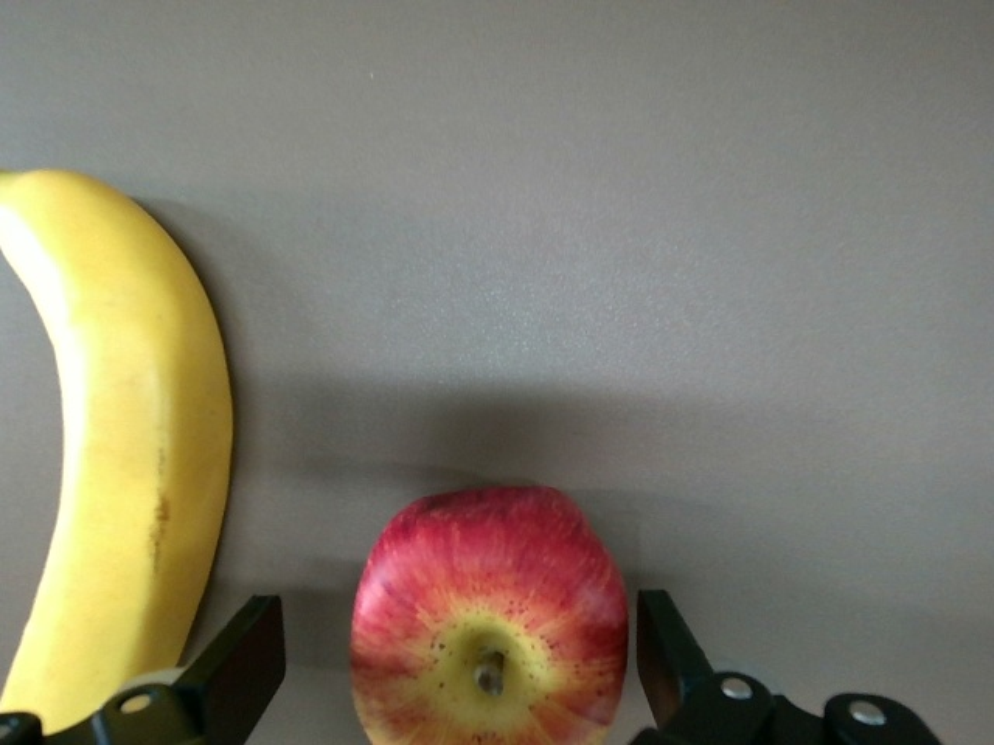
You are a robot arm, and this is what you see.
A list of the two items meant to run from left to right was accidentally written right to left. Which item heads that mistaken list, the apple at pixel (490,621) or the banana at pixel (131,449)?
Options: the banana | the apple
the apple
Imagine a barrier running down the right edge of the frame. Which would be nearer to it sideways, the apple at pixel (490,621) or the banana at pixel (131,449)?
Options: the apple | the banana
the apple
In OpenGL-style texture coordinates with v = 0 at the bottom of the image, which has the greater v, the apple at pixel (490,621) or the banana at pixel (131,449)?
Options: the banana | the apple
the banana
